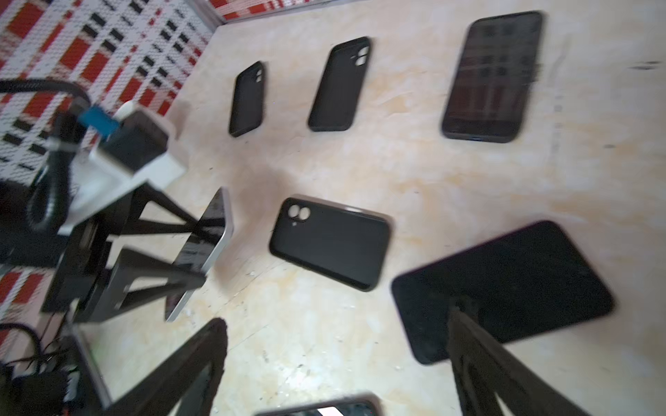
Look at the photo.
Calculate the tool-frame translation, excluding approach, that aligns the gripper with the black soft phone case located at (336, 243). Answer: Right: 0.2 cm, then down: 7.2 cm
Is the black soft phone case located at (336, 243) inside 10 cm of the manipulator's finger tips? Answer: No
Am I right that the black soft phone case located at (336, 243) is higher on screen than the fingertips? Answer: Yes
